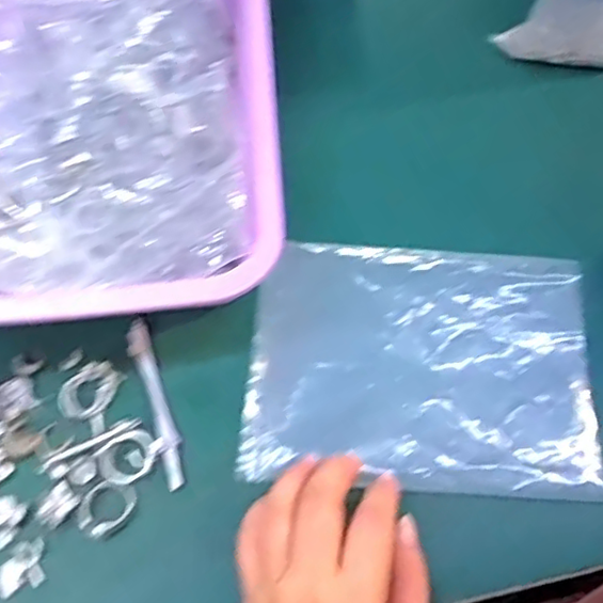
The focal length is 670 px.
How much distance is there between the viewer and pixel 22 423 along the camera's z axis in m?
0.392

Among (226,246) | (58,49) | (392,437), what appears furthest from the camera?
(58,49)

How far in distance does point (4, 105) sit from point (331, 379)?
272 mm

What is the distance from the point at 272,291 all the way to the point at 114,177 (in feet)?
0.400

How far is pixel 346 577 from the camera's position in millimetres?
312

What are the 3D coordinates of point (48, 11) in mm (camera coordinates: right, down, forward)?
(-168, -193, 433)

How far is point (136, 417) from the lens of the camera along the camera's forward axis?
0.391 meters

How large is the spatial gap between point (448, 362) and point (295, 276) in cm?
10.9

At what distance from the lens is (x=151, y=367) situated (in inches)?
15.82

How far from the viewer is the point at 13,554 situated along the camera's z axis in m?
0.364

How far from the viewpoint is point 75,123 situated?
0.436m

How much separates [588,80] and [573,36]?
0.127ft

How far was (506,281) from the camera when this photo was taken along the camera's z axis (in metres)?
0.422

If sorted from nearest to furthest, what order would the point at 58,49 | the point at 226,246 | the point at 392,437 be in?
the point at 226,246, the point at 392,437, the point at 58,49

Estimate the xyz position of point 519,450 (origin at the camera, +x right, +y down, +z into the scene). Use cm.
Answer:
(12.3, 8.3, 38.1)

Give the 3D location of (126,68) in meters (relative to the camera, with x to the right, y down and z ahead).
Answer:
(-0.117, -0.156, 0.439)

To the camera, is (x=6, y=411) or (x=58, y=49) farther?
(x=58, y=49)

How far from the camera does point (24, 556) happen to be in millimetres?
364

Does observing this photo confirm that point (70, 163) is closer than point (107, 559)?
No

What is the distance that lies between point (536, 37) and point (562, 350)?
0.262m

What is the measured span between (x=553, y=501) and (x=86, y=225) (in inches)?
12.17

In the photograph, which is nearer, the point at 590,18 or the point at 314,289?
the point at 314,289

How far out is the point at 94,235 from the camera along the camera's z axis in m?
0.405
